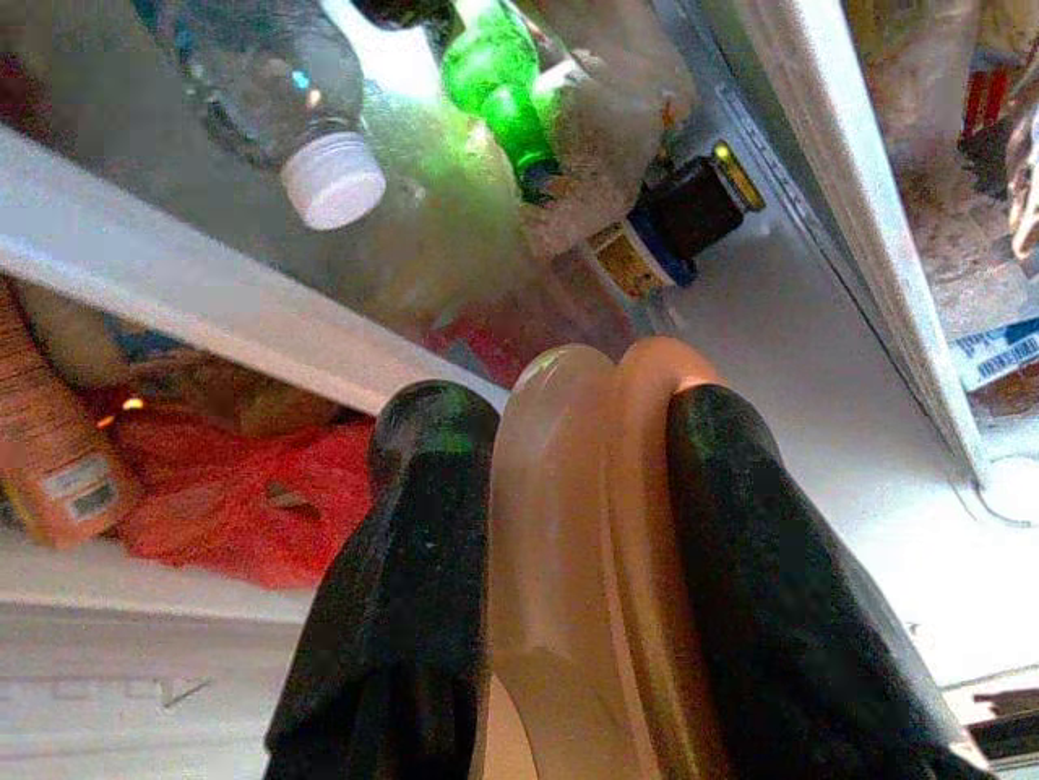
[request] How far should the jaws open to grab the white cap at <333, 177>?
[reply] Roughly 3 cm.
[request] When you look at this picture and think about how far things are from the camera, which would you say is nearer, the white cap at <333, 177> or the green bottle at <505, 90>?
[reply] The white cap.
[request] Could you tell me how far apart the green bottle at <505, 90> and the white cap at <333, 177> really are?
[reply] Roughly 26 cm.
